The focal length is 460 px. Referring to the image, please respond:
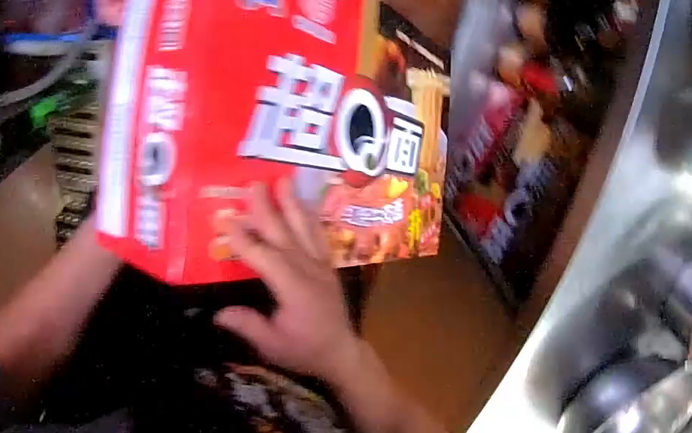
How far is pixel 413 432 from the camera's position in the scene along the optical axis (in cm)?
39.4

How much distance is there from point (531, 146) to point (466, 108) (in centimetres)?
17.3

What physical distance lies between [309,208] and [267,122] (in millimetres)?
84

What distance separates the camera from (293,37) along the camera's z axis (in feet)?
1.176

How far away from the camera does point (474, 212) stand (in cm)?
100.8

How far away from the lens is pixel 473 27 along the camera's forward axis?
3.118ft

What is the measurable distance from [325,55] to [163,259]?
227 millimetres

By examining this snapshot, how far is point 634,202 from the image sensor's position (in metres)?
0.501

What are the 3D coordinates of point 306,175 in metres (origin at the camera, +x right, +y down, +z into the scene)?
(-0.034, -0.035, 0.391)

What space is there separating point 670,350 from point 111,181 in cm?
85.7

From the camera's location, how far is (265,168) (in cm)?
35.1

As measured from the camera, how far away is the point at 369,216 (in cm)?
48.5

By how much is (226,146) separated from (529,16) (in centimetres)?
81.8

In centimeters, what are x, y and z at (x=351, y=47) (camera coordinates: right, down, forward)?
(0.7, -16.4, 42.5)

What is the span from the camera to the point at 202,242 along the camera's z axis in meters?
0.312

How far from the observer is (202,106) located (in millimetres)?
305

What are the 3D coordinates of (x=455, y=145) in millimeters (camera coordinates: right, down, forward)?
(258, -163, 1041)
